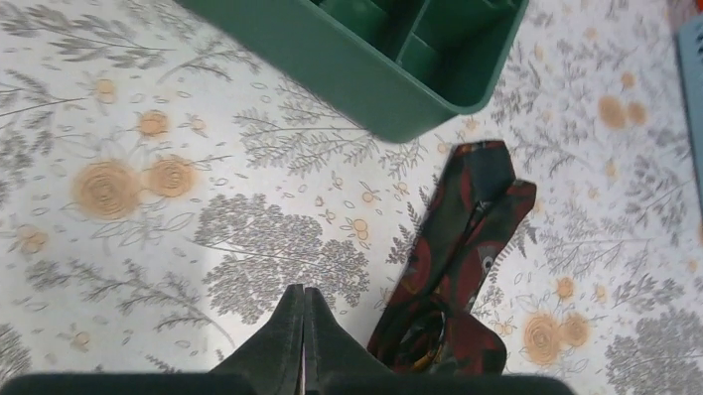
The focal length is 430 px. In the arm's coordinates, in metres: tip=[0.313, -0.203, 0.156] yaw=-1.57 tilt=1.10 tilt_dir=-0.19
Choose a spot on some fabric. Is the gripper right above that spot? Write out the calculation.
Fabric: pixel (429, 332)
Where the gripper would land: (232, 310)
Offset right in the image ~ 0.126 m
Offset up in the image ~ -0.014 m
Image right, in the arm's axes = (cos(yaw), sin(yaw)) = (cos(-1.57), sin(-1.57)) = (0.001, -1.000)
Image up, in the arm's axes = (-sin(yaw), cos(yaw)) = (1.000, 0.001)
Move = offset right * image right + offset up * image up = 0.126 * (0.001, -1.000) + (-0.014) * (1.000, 0.001) = (-0.014, -0.126) m
New position = tip + move = (0.313, -0.203) + (-0.014, -0.126) = (0.299, -0.329) m
Distance to move = sqrt((-0.014)**2 + (-0.126)**2) = 0.127 m
Lined up (within 0.02 m)? 0.127 >= 0.02, so no
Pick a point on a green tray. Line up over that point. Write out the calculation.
Green tray: pixel (405, 78)
Where the gripper would land: (232, 310)
Offset right in the image ~ 0.086 m
Offset up in the image ~ 0.140 m
Image right, in the arm's axes = (cos(yaw), sin(yaw)) = (cos(-1.57), sin(-1.57)) = (0.001, -1.000)
Image up, in the arm's axes = (-sin(yaw), cos(yaw)) = (1.000, 0.001)
Move = offset right * image right + offset up * image up = 0.086 * (0.001, -1.000) + 0.140 * (1.000, 0.001) = (0.140, -0.086) m
New position = tip + move = (0.313, -0.203) + (0.140, -0.086) = (0.453, -0.289) m
Distance to move = sqrt(0.140**2 + (-0.086)**2) = 0.164 m
Lined up before the move (within 0.02 m)? 0.164 >= 0.02, so no
